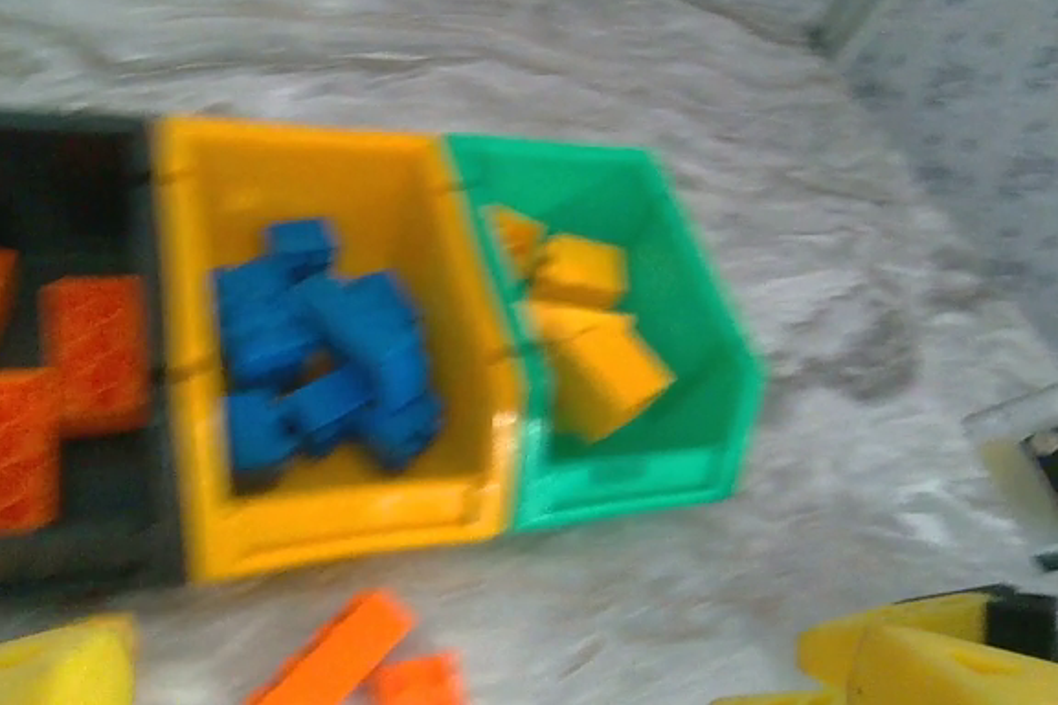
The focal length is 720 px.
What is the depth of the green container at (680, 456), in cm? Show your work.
Real size ≈ 18.3 cm
Edges: (586, 147), (650, 508)
Size in the image = √((650 - 586)² + (508 - 147)²) = 367 px
Depth = focal length × real size / size in the image = 720 × 18.3 / 367 = 35.9 cm
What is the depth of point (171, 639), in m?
0.268
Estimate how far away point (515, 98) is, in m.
0.501
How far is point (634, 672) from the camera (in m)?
0.316
